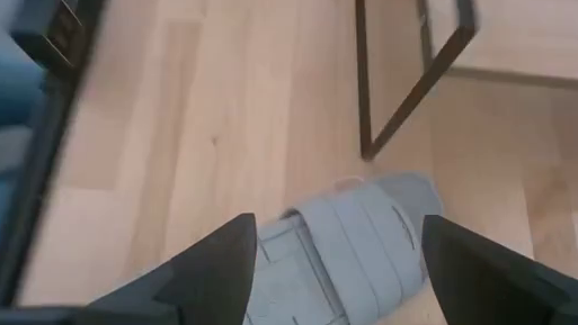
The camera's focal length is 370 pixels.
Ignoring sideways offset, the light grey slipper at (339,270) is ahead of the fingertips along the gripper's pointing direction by 112 mm.
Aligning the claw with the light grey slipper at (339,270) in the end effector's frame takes 8 mm to the right and 92 mm down.
